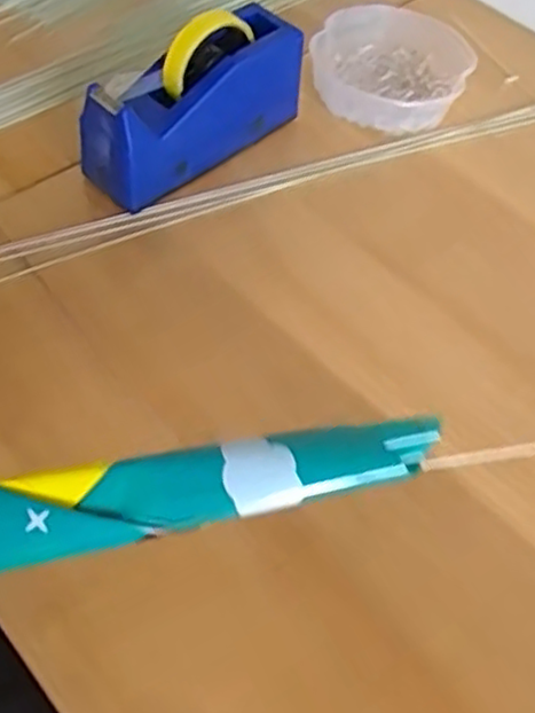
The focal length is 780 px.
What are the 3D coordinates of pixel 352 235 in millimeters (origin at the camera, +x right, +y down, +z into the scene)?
(69, -98, 627)

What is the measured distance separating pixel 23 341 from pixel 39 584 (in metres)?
0.17

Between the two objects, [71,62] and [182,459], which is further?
[71,62]

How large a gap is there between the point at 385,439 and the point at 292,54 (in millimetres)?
383

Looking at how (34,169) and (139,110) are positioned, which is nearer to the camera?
(139,110)

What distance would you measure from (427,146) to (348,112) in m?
0.08

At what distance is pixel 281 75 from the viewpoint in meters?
0.66

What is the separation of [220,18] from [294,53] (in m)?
0.09

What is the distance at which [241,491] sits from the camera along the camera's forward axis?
422 millimetres

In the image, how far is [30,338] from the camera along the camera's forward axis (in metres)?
0.57

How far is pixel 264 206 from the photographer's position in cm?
64.9

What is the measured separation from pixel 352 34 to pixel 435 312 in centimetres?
35.2

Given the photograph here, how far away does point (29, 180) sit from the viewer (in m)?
0.67

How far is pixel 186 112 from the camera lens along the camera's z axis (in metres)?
0.61

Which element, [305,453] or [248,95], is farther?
[248,95]

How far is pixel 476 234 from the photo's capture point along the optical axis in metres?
0.66

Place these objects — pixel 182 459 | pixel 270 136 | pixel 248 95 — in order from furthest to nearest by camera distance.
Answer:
pixel 270 136
pixel 248 95
pixel 182 459

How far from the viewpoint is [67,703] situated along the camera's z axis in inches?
17.49

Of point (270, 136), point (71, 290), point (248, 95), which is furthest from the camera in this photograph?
point (270, 136)

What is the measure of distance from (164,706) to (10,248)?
0.35 metres

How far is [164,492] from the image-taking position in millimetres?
420

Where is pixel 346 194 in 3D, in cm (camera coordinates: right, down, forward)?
(6.7, -13.8, 65.5)

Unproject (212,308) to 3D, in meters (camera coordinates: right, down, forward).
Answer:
(-0.041, -0.036, 0.577)
